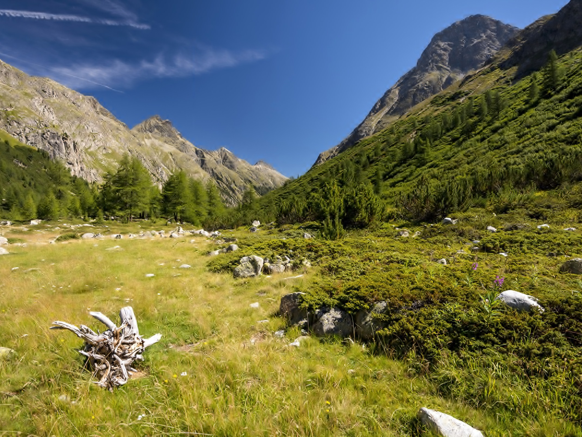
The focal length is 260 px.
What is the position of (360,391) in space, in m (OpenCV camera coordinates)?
(0.93, 2.28, 3.31)

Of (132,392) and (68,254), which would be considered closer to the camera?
(132,392)

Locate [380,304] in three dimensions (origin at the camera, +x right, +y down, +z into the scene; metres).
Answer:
(1.80, 1.70, 4.91)

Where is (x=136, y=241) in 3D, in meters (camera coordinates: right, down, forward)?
(-11.41, 1.69, 20.01)

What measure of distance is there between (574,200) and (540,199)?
4.90 ft

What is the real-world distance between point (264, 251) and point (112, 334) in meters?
8.04

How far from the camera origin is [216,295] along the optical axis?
763cm

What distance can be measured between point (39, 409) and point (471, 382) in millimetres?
5237

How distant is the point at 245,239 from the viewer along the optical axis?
1834 cm

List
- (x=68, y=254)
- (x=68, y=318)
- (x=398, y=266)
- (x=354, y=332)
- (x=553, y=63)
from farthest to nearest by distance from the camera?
(x=553, y=63), (x=68, y=254), (x=398, y=266), (x=68, y=318), (x=354, y=332)

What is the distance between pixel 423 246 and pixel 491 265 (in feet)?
14.9

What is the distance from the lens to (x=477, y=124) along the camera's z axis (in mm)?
50828

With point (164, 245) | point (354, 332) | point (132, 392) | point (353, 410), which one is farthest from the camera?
point (164, 245)

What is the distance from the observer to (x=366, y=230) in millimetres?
18929

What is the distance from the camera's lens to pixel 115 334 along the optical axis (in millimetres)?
4215

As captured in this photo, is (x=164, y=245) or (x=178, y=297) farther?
(x=164, y=245)

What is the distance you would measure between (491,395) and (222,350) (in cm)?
379

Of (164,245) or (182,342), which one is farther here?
(164,245)

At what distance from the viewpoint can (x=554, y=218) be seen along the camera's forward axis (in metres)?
11.8

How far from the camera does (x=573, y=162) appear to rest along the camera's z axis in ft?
54.9

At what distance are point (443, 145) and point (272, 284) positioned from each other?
190ft

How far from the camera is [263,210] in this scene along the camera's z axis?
6030cm

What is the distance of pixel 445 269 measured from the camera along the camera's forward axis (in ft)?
20.2
